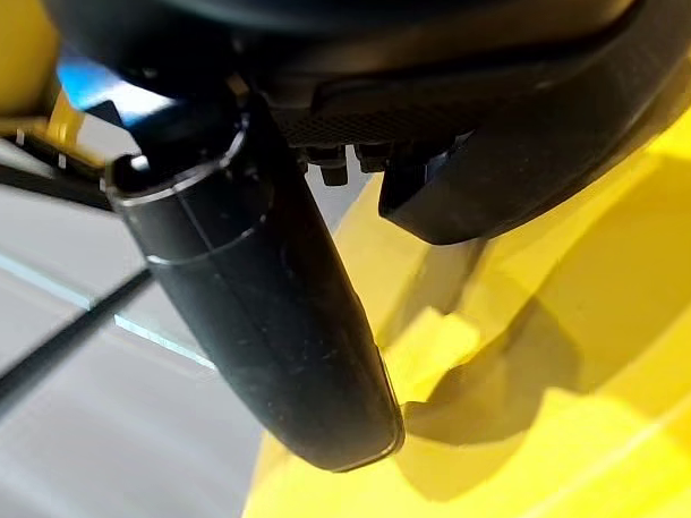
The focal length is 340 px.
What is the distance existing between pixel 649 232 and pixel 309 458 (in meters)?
0.099

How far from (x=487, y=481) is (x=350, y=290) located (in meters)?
0.068

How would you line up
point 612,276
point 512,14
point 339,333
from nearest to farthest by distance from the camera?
point 512,14, point 339,333, point 612,276

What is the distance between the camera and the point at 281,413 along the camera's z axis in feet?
0.221

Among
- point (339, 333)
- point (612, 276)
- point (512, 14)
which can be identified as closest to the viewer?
point (512, 14)

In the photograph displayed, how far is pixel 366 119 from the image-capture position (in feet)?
0.211

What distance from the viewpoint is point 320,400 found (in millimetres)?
68

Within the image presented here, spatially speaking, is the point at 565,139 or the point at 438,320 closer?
the point at 565,139

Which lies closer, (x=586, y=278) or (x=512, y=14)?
(x=512, y=14)

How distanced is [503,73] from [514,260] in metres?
0.068

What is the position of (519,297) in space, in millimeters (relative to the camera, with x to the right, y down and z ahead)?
(52, 11, 103)

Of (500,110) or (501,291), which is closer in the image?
(500,110)

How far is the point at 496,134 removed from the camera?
0.079m

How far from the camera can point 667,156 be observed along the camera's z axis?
0.086 metres

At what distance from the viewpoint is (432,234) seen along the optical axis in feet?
0.416

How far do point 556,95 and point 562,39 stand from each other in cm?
1.9

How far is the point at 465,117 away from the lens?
69mm

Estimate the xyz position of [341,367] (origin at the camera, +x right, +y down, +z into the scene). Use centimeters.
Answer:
(-0.1, 2.1, 6.7)

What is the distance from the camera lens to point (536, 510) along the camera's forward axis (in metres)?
0.081

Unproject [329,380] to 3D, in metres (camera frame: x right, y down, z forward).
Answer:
(-0.003, 0.024, 0.067)

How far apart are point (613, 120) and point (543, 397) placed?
2.65 inches

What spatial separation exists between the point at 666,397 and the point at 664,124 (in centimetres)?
6.2

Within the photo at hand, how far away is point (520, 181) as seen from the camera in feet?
0.299
